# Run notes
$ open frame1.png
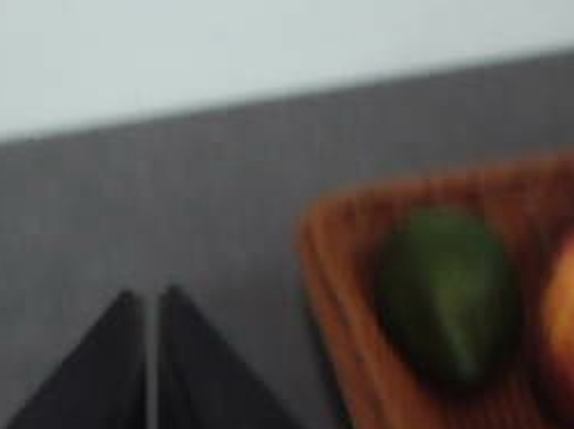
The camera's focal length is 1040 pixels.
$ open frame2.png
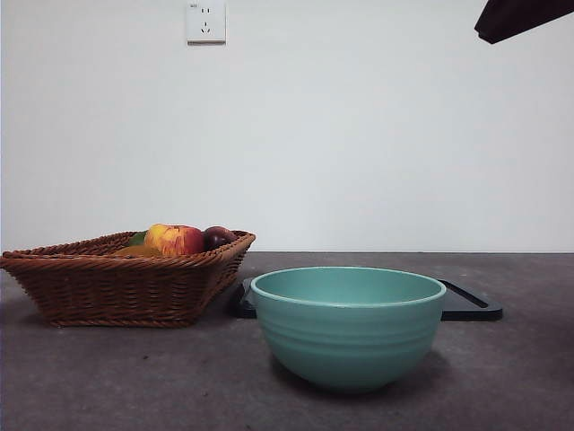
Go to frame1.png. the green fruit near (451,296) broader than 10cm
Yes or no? no
